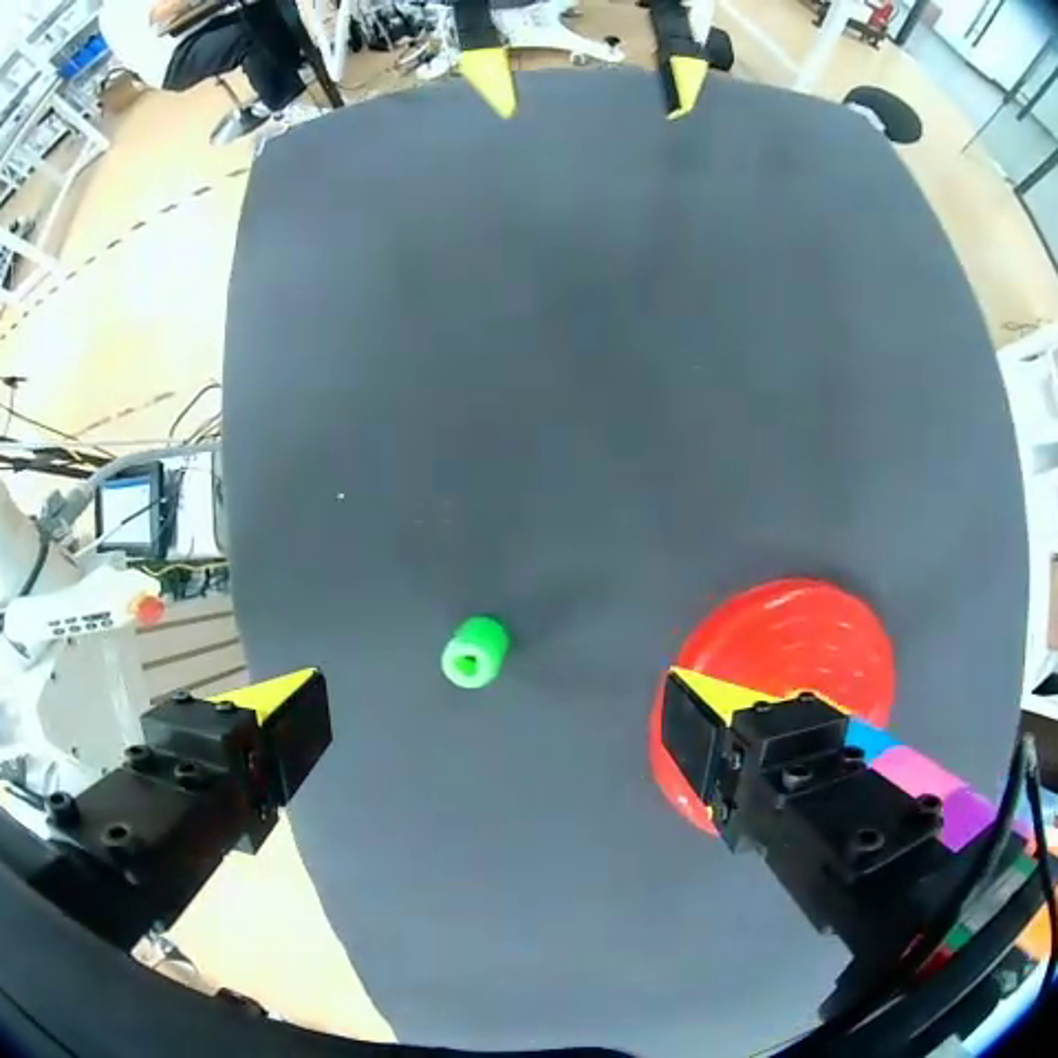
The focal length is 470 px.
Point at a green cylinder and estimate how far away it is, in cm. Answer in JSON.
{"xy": [474, 651], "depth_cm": 19.9}
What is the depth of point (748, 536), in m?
0.242
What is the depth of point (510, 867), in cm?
24.0
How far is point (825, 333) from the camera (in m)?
0.244
